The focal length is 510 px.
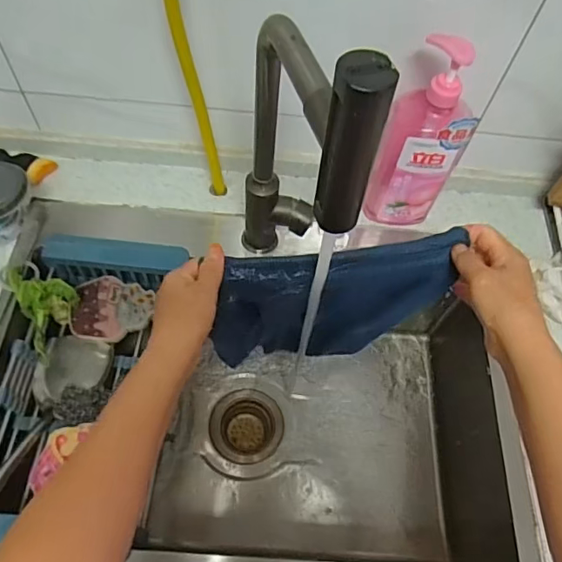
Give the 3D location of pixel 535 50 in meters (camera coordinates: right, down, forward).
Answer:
(0.333, -0.303, 0.664)

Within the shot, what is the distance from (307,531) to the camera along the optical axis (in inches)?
28.49

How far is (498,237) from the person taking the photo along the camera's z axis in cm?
44.1

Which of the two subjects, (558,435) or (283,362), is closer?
(558,435)

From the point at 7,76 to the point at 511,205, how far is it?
2.363 feet

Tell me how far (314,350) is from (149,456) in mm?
292

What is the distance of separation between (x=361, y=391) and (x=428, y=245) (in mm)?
388

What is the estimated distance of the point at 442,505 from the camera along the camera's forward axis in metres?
0.729

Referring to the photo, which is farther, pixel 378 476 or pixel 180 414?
pixel 180 414

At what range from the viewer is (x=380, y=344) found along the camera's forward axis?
849 mm

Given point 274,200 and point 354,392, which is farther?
point 354,392

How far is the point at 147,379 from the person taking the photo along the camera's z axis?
0.390 metres

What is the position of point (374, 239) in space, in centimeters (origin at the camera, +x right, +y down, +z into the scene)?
(16.2, -7.2, 87.8)

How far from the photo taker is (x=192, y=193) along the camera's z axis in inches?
29.04

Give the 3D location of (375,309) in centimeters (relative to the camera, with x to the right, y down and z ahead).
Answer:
(10.5, 3.1, 56.2)

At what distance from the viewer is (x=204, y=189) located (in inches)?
29.30

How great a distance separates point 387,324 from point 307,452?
0.949 feet

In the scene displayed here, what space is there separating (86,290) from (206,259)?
0.300m

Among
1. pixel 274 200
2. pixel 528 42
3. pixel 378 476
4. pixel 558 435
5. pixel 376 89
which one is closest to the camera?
pixel 376 89

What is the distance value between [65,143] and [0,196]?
0.156 metres

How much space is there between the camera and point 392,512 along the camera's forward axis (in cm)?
73.5

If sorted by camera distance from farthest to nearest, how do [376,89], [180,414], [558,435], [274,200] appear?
[180,414], [274,200], [558,435], [376,89]

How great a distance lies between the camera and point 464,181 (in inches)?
30.27
